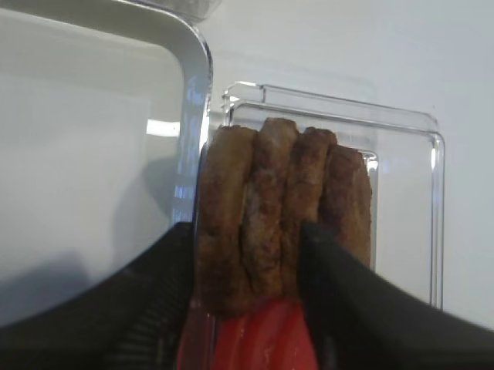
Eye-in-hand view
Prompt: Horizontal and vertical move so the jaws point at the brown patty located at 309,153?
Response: 0.028 metres right, 0.015 metres up.

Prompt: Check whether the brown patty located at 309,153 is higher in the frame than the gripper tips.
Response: Yes.

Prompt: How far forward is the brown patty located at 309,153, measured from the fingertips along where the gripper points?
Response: 0.053 metres.

